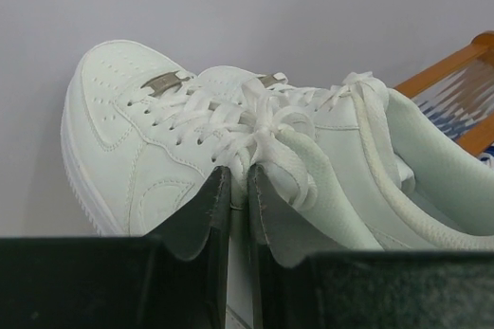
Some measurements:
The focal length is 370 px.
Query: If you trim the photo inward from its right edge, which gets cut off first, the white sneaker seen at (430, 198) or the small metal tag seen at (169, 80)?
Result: The white sneaker
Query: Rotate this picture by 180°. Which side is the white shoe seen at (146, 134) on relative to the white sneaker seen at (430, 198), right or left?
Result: Right
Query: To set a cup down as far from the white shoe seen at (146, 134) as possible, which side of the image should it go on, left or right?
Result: Right
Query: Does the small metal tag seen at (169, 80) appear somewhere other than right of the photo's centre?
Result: Yes
